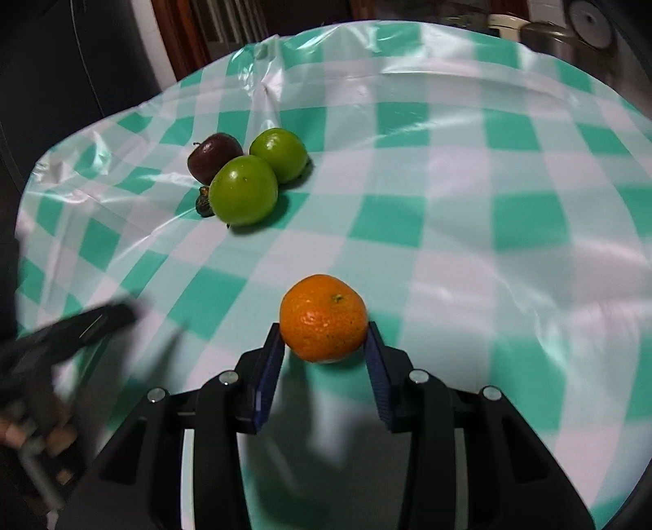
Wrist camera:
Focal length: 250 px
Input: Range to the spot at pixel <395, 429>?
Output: That's 65 millimetres.
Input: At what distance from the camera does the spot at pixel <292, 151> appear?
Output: About 224 millimetres from the camera.
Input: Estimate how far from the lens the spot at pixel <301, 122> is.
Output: Estimated at 253 millimetres.
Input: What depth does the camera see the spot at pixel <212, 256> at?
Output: Approximately 211 millimetres.
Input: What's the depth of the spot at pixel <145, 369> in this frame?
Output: Approximately 144 millimetres.
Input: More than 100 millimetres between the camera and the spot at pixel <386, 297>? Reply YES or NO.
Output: YES
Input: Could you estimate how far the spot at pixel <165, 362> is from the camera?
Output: It's about 146 millimetres away.
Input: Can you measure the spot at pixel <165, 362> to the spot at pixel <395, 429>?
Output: Close to 161 millimetres.
